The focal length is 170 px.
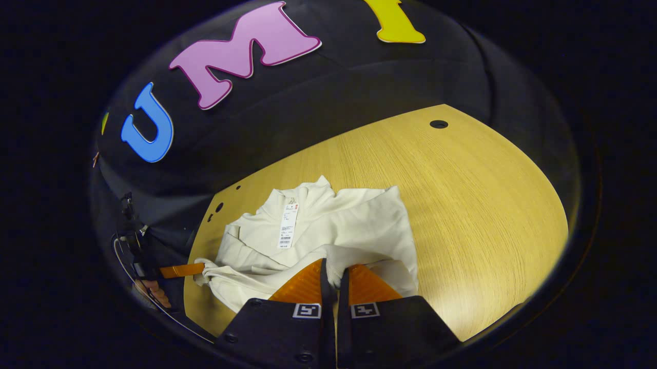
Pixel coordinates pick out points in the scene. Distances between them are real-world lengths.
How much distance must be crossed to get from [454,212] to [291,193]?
14.02 inches

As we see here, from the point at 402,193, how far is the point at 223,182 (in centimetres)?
67.8

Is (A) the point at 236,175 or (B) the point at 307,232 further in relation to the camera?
(A) the point at 236,175

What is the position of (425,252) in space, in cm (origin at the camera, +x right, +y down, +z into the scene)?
(13.5, 10.3, 18.8)

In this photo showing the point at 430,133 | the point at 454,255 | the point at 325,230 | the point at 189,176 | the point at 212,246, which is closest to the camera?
the point at 454,255

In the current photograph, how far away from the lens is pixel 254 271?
10.66 inches

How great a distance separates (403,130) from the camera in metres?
0.414

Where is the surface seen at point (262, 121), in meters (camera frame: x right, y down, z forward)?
(-0.201, -0.226, 0.425)

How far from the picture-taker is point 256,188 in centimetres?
53.3

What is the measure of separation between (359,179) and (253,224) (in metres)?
0.297

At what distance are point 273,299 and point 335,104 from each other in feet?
1.655

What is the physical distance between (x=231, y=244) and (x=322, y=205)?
0.283 metres

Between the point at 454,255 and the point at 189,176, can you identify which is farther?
the point at 189,176

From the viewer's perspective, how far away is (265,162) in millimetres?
582

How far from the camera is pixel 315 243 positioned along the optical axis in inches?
10.15

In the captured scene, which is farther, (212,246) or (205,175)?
(205,175)

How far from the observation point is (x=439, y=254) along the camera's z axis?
17.5 centimetres

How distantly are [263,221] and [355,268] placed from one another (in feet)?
1.049

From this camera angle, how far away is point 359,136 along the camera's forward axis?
1.589ft

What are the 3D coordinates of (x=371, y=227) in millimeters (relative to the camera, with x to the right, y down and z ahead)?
(66, 70, 248)

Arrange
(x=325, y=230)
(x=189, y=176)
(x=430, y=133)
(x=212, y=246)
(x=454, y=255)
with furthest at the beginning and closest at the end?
(x=189, y=176) → (x=212, y=246) → (x=430, y=133) → (x=325, y=230) → (x=454, y=255)

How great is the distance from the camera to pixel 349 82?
36.3 centimetres

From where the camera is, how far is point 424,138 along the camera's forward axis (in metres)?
0.357
